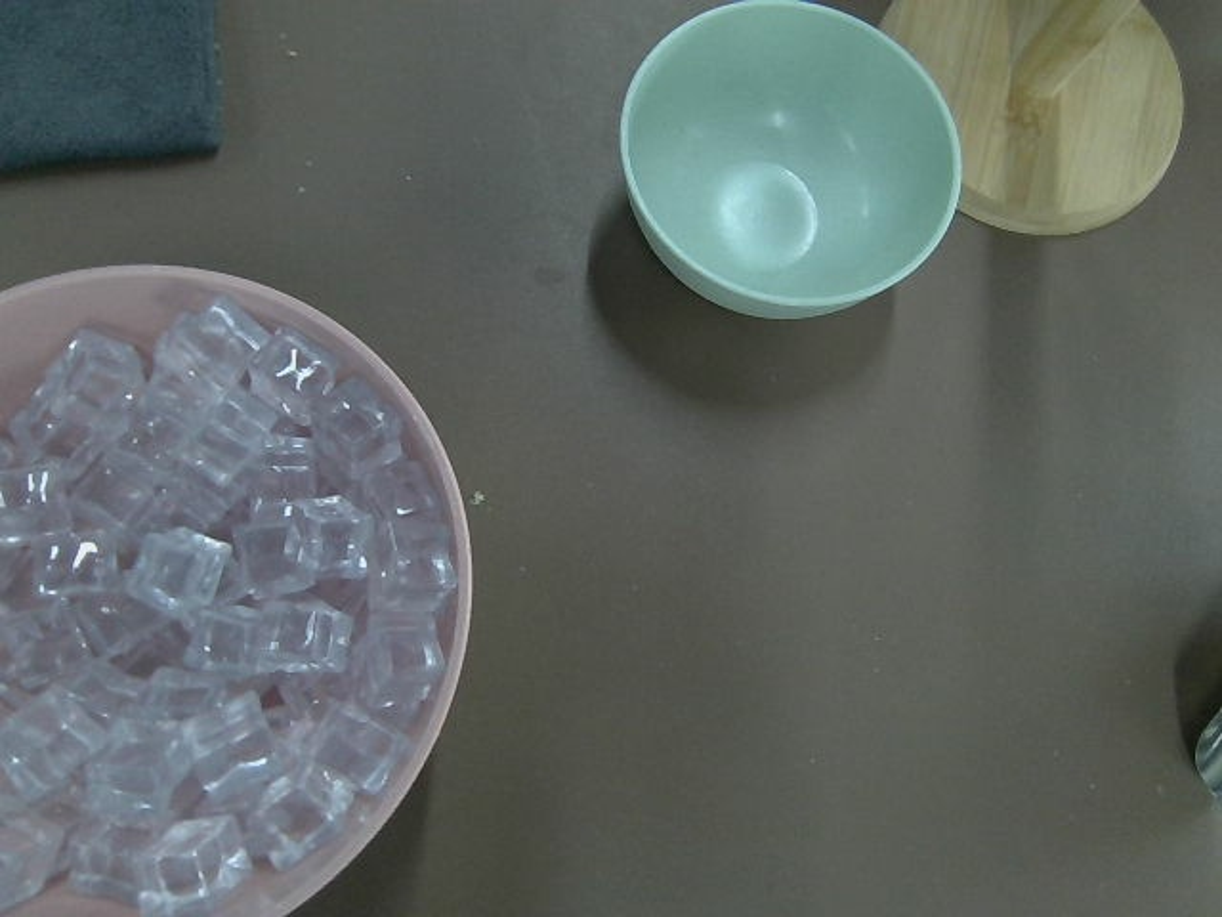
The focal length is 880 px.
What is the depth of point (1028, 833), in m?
0.343
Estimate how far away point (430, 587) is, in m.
0.265
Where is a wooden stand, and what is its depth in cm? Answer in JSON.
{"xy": [1062, 90], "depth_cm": 41.1}
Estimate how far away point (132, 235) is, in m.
0.372
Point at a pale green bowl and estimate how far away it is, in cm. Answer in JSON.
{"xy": [791, 142], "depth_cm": 38.8}
